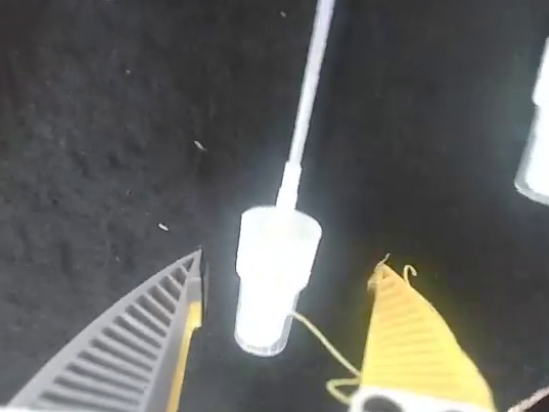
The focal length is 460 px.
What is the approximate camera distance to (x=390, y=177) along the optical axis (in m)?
0.15

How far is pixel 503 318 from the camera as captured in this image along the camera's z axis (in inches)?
6.42

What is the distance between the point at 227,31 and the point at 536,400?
0.545ft

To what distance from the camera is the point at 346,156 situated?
14.8cm

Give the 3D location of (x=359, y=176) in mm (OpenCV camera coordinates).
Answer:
(27, -10, 150)

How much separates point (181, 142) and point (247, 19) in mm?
42

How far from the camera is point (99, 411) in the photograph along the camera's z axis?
0.255 feet

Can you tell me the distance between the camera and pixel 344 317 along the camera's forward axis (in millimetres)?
162

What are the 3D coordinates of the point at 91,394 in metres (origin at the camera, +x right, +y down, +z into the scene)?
(-0.032, 0.033, 0.081)

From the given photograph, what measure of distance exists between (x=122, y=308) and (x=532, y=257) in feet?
0.43

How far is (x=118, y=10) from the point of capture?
13.6 cm

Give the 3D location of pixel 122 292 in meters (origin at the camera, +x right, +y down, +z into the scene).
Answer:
(-0.053, 0.030, 0.159)

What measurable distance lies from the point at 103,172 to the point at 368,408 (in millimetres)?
109

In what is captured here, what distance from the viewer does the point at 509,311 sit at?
0.16 meters

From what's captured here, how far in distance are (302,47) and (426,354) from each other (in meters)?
0.09

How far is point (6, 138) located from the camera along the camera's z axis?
0.14m

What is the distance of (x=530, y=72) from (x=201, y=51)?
0.325ft

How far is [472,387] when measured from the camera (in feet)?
0.28
